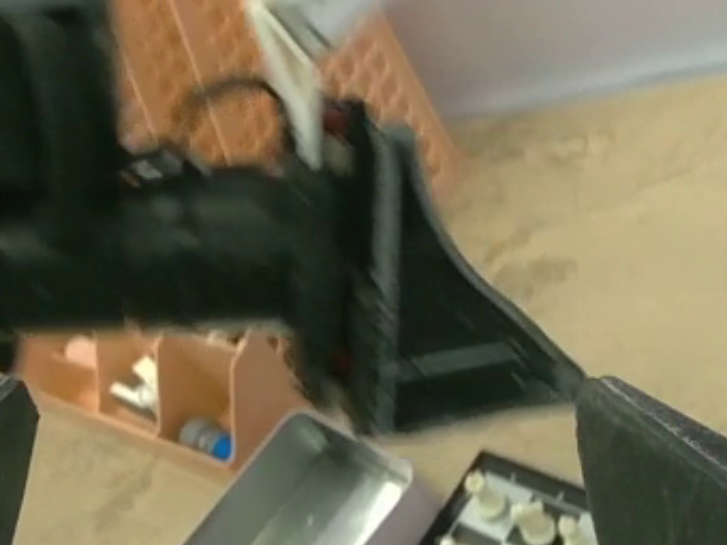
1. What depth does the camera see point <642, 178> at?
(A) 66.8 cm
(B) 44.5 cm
(A)
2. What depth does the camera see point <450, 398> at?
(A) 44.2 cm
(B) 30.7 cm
(B)
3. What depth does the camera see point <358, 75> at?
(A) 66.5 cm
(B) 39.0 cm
(A)
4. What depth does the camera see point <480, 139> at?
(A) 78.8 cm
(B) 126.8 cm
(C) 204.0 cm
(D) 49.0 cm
(A)
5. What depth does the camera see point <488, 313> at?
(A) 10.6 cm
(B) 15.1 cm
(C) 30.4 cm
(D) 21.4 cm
(C)
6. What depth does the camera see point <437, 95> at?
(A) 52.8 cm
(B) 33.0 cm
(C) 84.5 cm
(C)
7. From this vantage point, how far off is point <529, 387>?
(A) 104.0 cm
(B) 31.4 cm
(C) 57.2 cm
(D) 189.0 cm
(B)
